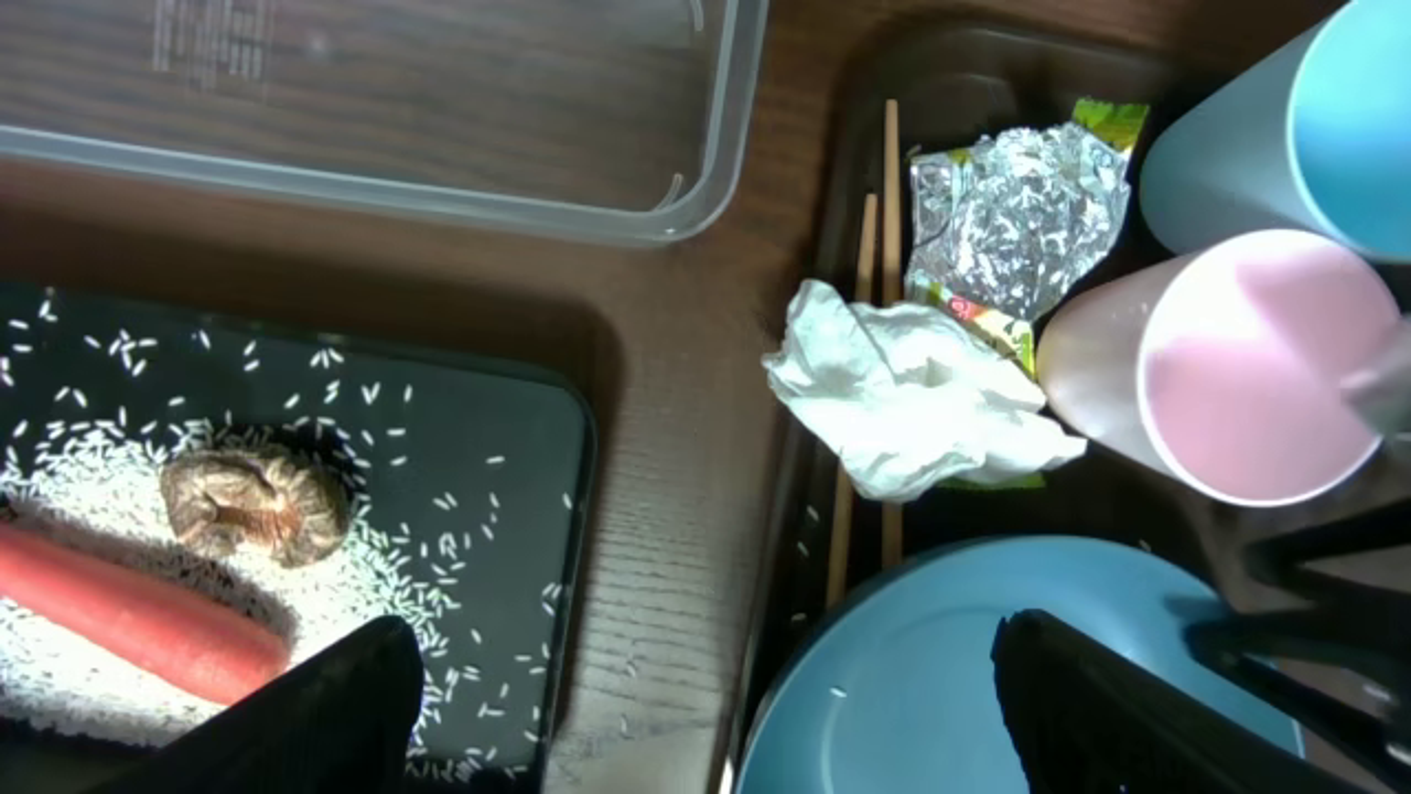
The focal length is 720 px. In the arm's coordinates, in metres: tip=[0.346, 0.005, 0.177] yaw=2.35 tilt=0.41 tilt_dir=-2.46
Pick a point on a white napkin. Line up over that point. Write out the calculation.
White napkin: at (918, 404)
Going straight down, the gripper lands at: (688, 461)
Gap right in the image ~ 0.078 m
Gap up in the image ~ 0.025 m
Image right, in the arm's axes = (cos(yaw), sin(yaw)) = (cos(2.35), sin(2.35)) = (-0.703, 0.711)
Image up, in the arm's axes = (-sin(yaw), cos(yaw)) = (-0.711, -0.703)
Move = gap right * image right + gap up * image up = 0.078 * (-0.703, 0.711) + 0.025 * (-0.711, -0.703) = (-0.073, 0.038) m
New position = tip + move = (0.346, 0.005) + (-0.073, 0.038) = (0.273, 0.043) m
Distance to move = sqrt((-0.073)**2 + 0.038**2) = 0.082 m
Lined up already (within 0.02 m)? 0.082 >= 0.02, so no
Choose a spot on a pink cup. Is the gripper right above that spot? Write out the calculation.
Pink cup: at (1198, 356)
Going straight down, the gripper lands at: (688, 461)
Gap right in the image ~ 0.164 m
Gap up in the image ~ 0.042 m
Image right, in the arm's axes = (cos(yaw), sin(yaw)) = (cos(2.35), sin(2.35)) = (-0.703, 0.711)
Image up, in the arm's axes = (-sin(yaw), cos(yaw)) = (-0.711, -0.703)
Move = gap right * image right + gap up * image up = 0.164 * (-0.703, 0.711) + 0.042 * (-0.711, -0.703) = (-0.145, 0.087) m
New position = tip + move = (0.346, 0.005) + (-0.145, 0.087) = (0.201, 0.092) m
Distance to move = sqrt((-0.145)**2 + 0.087**2) = 0.169 m
Lined up (within 0.02 m)? 0.169 >= 0.02, so no
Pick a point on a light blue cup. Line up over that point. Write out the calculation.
Light blue cup: at (1286, 157)
Going straight down, the gripper lands at: (688, 461)
Gap right in the image ~ 0.160 m
Gap up in the image ~ 0.095 m
Image right, in the arm's axes = (cos(yaw), sin(yaw)) = (cos(2.35), sin(2.35)) = (-0.703, 0.711)
Image up, in the arm's axes = (-sin(yaw), cos(yaw)) = (-0.711, -0.703)
Move = gap right * image right + gap up * image up = 0.160 * (-0.703, 0.711) + 0.095 * (-0.711, -0.703) = (-0.180, 0.047) m
New position = tip + move = (0.346, 0.005) + (-0.180, 0.047) = (0.166, 0.052) m
Distance to move = sqrt((-0.180)**2 + 0.047**2) = 0.186 m
Lined up already (within 0.02 m)? 0.186 >= 0.02, so no
